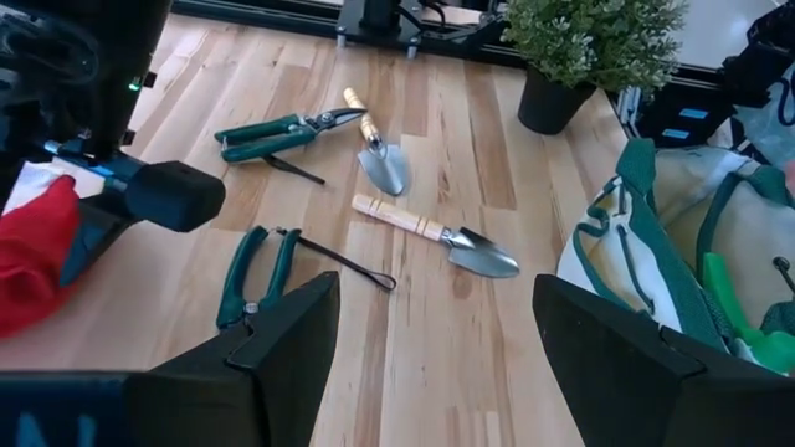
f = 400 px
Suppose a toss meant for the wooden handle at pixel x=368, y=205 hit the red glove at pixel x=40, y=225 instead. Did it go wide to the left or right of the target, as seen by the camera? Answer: left
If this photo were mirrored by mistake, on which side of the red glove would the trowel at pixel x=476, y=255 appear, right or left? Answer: left
